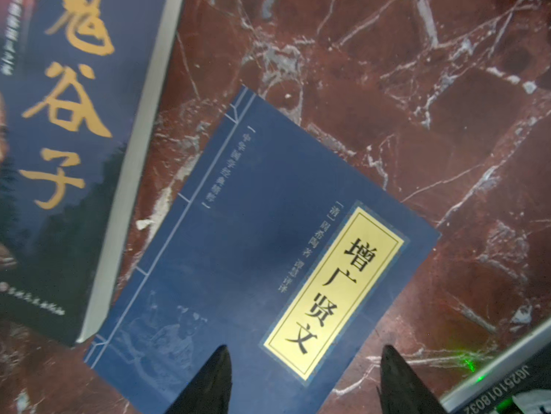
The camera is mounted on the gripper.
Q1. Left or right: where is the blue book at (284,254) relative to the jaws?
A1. left

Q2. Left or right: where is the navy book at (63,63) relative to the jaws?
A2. left

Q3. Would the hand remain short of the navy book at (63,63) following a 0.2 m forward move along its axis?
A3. no

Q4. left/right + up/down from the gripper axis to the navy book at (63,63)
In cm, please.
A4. 12.8 cm left and 9.6 cm up

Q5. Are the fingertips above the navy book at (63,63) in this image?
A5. no

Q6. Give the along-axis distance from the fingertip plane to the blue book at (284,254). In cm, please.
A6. ~5.4 cm

